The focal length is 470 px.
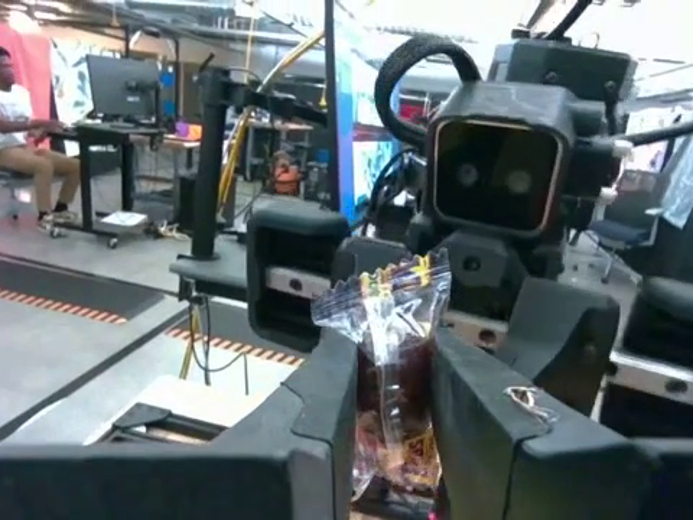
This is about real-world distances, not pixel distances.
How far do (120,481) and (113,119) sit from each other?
4535 mm

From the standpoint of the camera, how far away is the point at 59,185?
441.0 centimetres

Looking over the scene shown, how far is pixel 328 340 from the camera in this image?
9.8 cm

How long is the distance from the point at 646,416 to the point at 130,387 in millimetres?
2373

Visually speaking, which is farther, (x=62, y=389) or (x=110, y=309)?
(x=110, y=309)

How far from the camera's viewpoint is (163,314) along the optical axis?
295.1 cm

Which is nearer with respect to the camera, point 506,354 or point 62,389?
point 506,354

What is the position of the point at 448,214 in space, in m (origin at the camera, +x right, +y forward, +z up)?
(0.039, 0.180, 0.017)

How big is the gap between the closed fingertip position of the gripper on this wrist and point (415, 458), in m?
0.025

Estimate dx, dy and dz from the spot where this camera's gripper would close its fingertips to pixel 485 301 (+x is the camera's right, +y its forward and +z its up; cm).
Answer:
(4.1, 6.4, 0.5)

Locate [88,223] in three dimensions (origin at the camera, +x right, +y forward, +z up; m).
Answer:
(-2.272, 4.121, 0.324)

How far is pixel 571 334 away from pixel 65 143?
4.860 metres

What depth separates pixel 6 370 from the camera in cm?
218.1

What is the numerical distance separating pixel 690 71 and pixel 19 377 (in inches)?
213.29

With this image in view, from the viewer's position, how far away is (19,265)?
132.02 inches

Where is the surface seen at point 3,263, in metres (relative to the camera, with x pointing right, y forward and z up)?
(-2.459, 3.341, -0.026)

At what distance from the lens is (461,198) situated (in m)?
0.175

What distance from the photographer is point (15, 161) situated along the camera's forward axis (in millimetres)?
4005

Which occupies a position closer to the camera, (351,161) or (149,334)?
(351,161)

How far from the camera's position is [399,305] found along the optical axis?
0.103 m

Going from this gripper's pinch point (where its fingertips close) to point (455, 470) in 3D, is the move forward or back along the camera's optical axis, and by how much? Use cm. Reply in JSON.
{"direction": "back", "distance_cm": 2.3}

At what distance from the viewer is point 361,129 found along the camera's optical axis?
92.9 cm

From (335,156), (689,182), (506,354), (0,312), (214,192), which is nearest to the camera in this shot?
(506,354)

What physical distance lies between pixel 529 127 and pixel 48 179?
4801mm

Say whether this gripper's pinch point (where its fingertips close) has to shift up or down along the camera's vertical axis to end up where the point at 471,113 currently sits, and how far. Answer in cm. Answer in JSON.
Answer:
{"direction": "up", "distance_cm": 7.0}

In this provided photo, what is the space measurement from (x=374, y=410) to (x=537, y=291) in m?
0.078

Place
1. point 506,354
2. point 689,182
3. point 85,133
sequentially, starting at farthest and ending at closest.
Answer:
1. point 689,182
2. point 85,133
3. point 506,354
